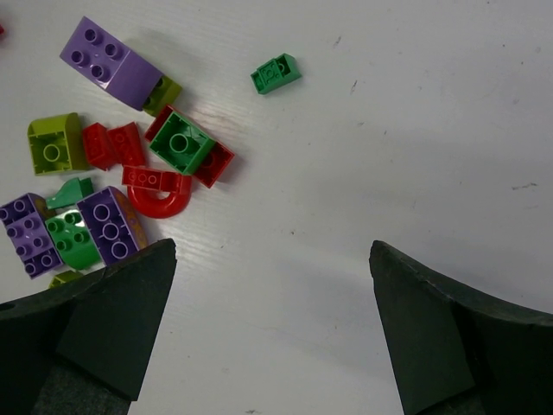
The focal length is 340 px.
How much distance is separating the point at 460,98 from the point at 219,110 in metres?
0.186

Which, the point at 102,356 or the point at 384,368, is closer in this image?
the point at 102,356

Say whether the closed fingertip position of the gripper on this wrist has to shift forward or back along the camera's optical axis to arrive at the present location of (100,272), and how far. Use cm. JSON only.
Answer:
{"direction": "back", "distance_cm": 4.4}

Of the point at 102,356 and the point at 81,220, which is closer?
the point at 102,356

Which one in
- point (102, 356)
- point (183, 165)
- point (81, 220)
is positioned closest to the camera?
point (102, 356)

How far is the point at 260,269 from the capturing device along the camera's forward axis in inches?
10.83

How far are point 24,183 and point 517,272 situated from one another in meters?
0.407

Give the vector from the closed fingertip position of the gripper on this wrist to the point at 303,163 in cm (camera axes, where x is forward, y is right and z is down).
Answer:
(11.7, 2.1, -5.1)

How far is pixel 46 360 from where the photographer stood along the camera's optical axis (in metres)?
0.070

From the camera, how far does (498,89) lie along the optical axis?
252 mm

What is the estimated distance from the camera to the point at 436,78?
0.837 feet

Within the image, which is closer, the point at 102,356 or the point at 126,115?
the point at 102,356

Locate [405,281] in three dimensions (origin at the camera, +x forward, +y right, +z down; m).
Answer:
(0.105, 0.038, 0.023)

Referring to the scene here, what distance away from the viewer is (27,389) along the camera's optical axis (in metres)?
0.067

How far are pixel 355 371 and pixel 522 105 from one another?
24.4 centimetres

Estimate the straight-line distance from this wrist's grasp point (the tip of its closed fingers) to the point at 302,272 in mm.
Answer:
130

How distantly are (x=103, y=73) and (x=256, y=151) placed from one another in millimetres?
116

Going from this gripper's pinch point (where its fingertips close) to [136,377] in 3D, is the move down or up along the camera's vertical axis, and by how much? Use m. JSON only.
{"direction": "down", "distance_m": 0.038}

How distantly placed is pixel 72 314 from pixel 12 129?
0.933ft

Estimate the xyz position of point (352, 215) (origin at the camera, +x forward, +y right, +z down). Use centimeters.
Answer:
(26.7, 5.5, 0.8)

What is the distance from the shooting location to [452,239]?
0.263m

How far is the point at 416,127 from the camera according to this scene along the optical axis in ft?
0.848

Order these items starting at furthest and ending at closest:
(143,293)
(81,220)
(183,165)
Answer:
(81,220) > (183,165) > (143,293)

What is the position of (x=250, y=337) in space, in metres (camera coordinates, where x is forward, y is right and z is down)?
(0.280, -0.028, 0.109)

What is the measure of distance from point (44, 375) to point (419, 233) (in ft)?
0.818

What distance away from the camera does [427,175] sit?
0.855 feet

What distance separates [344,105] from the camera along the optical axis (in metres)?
0.261
